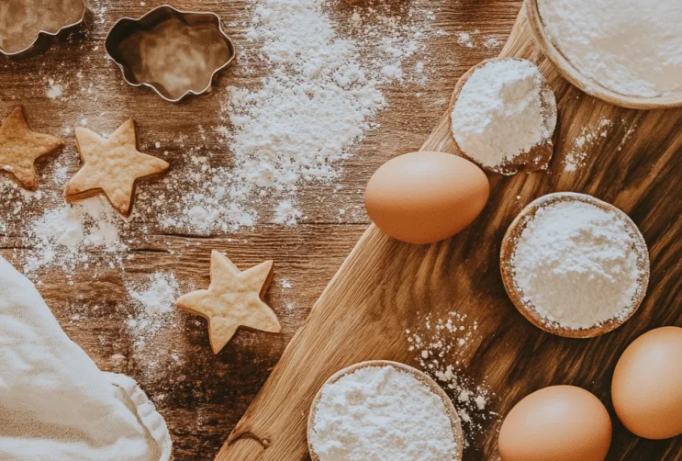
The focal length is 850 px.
- teleop here, will the star-shaped cookie at column 111, row 167 fit between the pads at 79 mm open?
- yep
- Width of the small wooden bowl at column 516, row 291 please. No need to be exact. Reply in plain English.
- roughly 68 mm
- Estimate the physical length of the metal cookie cutter at column 171, row 50 from the picture. No need to be exact. Reply in plain English.
- I'd say 68 mm.
- Quick check: the small bowl of powdered sugar at column 574, row 265 wider than 200 mm?
- nope
- Let me know the depth of the small bowl of powdered sugar at column 574, row 265. No need to be exact. Reply in plain English.
- Somewhere near 376 mm.
- For the brown egg at column 426, row 196, is its width over 90 mm?
- nope
